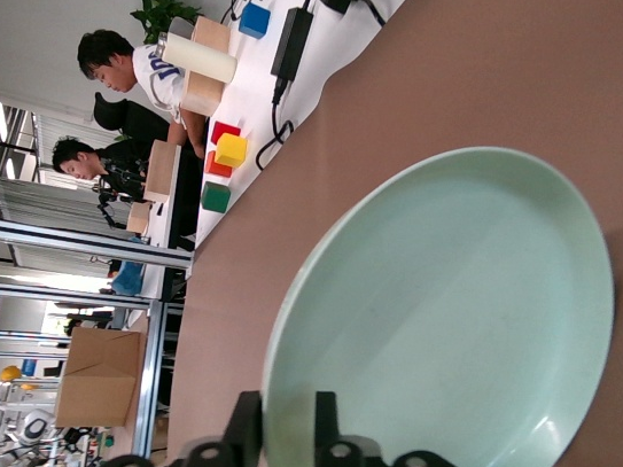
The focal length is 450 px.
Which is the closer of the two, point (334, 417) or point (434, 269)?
point (334, 417)

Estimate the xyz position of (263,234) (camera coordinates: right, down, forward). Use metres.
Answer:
(-0.073, 0.002, 0.681)

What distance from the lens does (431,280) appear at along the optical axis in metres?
0.176

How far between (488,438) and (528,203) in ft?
0.357

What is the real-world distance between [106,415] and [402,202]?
7.015ft

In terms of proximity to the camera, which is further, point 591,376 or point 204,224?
point 204,224

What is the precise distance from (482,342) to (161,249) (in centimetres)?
112.2

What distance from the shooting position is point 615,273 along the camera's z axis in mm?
210

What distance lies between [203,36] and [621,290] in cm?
136.0

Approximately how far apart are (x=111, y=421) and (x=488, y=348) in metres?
2.138

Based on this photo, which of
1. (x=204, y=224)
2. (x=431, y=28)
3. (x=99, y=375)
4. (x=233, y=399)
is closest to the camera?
(x=431, y=28)

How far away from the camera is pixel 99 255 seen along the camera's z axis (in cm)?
114.8

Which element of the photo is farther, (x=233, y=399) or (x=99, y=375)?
(x=99, y=375)

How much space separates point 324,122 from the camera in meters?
0.562

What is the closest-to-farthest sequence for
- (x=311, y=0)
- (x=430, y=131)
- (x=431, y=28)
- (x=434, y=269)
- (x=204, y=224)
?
(x=434, y=269) → (x=430, y=131) → (x=431, y=28) → (x=311, y=0) → (x=204, y=224)

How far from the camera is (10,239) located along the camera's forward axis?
1045 mm

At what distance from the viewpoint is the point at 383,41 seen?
0.469 meters

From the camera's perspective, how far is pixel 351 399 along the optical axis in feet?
0.567

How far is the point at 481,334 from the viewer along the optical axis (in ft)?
0.619

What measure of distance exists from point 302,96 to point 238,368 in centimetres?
42.1

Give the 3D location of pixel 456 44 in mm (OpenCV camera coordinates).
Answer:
(118, -154, 363)

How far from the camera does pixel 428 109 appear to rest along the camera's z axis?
378 mm

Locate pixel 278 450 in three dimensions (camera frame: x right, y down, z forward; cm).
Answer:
(-1.1, 7.2, 14.5)
